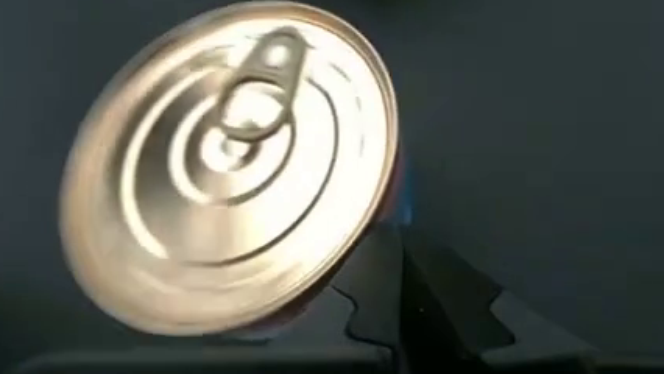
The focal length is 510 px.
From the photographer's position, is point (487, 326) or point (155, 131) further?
point (155, 131)

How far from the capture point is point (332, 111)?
11.6 centimetres

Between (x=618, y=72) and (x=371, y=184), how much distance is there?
0.092 m

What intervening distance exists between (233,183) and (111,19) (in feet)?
0.507

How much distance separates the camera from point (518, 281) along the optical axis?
131mm

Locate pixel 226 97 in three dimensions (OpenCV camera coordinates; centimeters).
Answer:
(-2.6, -2.2, 12.6)

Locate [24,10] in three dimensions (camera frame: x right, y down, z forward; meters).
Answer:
(-0.154, -0.089, 0.253)

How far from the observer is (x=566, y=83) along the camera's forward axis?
14.7 centimetres

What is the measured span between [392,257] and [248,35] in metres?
0.075

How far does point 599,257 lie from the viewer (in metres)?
0.127

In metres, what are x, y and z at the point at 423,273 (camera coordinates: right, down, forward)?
(0.015, 0.014, 0.081)

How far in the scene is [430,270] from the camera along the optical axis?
8.1 centimetres

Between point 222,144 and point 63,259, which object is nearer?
point 222,144

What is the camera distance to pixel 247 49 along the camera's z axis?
12.9cm

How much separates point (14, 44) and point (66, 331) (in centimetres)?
15.1

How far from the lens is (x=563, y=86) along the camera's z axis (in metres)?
0.147

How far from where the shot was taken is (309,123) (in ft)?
0.383

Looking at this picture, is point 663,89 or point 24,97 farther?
point 24,97

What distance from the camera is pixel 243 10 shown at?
5.25 inches

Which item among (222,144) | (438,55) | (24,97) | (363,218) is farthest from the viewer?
(24,97)

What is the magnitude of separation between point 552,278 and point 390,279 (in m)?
0.070

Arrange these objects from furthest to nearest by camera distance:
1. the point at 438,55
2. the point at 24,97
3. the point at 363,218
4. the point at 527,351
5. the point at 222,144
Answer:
the point at 24,97, the point at 438,55, the point at 222,144, the point at 363,218, the point at 527,351
